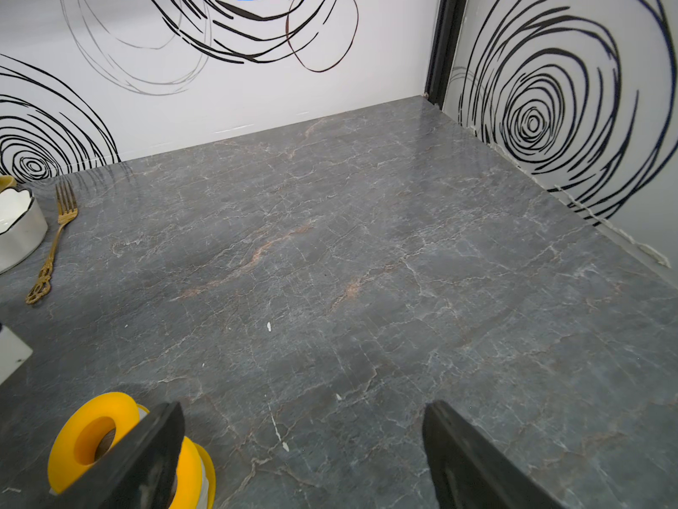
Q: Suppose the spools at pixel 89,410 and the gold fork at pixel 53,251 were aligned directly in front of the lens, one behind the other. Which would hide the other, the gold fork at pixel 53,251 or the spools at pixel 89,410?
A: the spools
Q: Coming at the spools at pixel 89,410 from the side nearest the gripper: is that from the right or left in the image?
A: right
